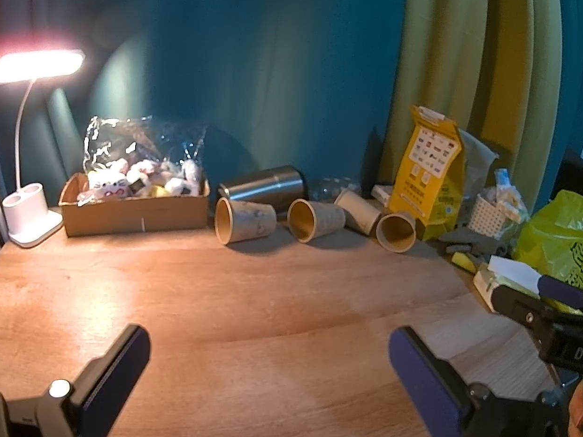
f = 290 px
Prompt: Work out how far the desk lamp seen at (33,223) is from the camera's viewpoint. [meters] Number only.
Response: 0.380

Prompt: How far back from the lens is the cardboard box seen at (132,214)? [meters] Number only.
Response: 0.423

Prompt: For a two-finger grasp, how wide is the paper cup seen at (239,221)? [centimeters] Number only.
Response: 6.0

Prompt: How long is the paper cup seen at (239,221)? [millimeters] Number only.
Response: 103

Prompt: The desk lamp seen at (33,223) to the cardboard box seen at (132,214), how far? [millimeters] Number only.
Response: 203

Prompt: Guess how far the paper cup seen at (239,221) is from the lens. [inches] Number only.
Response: 16.9

